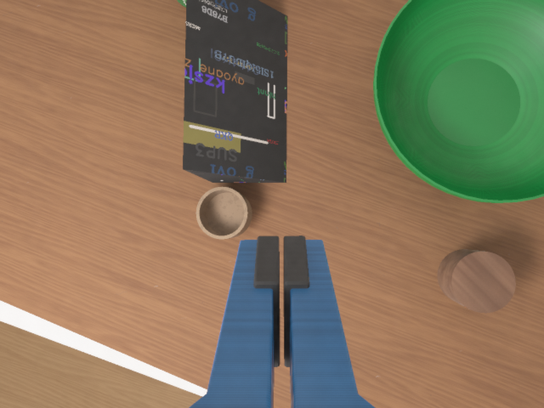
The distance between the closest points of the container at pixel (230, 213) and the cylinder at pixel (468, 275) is 14.7 cm.
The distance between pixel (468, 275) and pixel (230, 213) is 17.7 cm.
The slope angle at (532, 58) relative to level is 29°.
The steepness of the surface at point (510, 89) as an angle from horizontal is 0°.
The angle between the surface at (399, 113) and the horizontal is 33°.
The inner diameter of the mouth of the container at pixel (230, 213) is 3.4 cm.
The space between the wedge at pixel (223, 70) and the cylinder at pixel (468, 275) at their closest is 13.2 cm.
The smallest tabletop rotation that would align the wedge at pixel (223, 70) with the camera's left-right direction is 89°.
